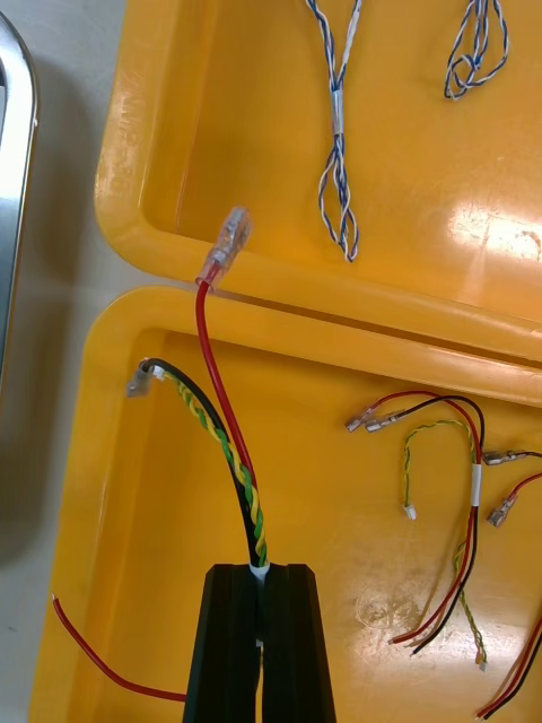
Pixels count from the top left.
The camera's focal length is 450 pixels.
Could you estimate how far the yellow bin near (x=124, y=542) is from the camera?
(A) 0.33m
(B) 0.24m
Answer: B
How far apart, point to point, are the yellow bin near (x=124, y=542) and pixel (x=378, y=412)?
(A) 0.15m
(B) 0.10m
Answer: A
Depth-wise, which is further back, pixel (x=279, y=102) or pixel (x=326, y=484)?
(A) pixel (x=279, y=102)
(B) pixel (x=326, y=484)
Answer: B
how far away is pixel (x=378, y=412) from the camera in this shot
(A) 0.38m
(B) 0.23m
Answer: B
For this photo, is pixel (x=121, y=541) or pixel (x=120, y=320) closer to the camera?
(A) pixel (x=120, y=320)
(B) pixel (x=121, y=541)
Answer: A
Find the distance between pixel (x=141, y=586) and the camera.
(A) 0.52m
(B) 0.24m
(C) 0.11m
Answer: B
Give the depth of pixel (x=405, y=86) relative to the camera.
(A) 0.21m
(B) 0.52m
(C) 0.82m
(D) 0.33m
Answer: A
